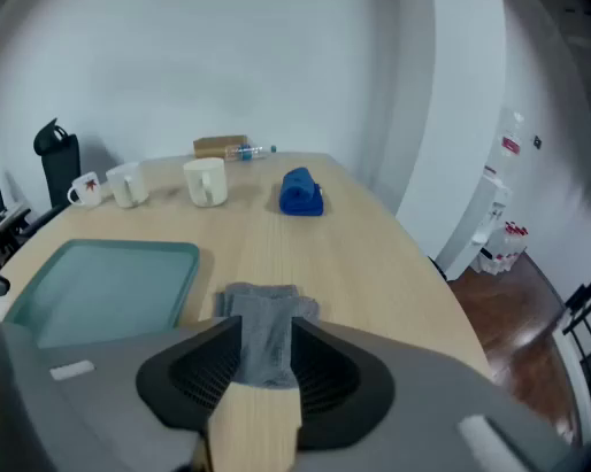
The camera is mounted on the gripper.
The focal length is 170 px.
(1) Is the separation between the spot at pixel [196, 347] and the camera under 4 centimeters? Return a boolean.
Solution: false
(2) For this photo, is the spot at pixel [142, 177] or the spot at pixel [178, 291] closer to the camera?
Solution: Comparing the spot at pixel [142, 177] and the spot at pixel [178, 291], the smaller distance from the camera belongs to the spot at pixel [178, 291].
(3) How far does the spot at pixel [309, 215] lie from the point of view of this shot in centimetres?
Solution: Along the camera's viewing axis, the spot at pixel [309, 215] is 31.2 centimeters out.
